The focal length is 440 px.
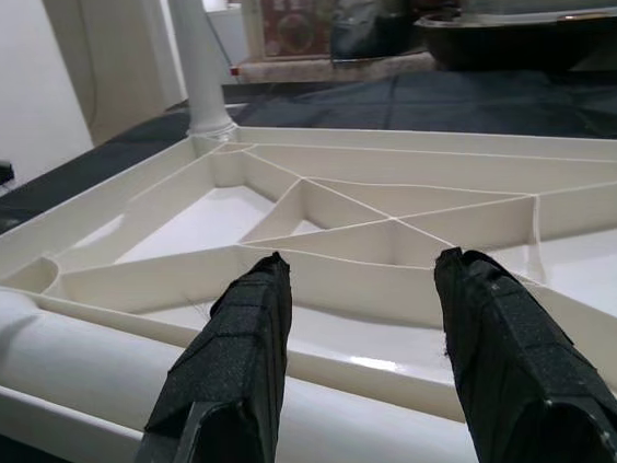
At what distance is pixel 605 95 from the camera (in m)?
0.591

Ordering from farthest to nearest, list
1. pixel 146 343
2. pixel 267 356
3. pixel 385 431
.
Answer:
pixel 146 343 > pixel 385 431 > pixel 267 356

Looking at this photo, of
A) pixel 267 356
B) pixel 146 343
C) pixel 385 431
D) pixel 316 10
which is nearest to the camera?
pixel 267 356

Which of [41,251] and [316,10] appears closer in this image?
[41,251]

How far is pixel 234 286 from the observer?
0.295 feet

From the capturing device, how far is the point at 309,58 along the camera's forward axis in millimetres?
1110

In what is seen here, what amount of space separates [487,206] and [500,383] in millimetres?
205

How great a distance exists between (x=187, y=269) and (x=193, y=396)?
0.618ft

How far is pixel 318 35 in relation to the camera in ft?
3.555

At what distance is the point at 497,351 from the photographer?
71mm

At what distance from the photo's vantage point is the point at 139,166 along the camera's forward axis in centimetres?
39.7

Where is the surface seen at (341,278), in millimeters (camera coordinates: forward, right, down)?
(231, 17, 24)

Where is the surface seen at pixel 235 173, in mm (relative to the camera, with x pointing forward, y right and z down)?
(406, -66, -53)

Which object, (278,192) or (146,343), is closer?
(146,343)

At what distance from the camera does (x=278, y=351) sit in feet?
0.284

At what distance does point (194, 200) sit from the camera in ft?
1.258

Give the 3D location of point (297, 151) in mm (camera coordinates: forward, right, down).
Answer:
(406, -11, -73)

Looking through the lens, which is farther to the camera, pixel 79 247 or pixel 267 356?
pixel 79 247

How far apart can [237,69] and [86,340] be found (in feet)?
3.377

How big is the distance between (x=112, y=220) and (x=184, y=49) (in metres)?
0.188

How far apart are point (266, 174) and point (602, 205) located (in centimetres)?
24.5

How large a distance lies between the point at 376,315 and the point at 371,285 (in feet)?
0.057

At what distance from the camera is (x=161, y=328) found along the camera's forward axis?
0.643 ft
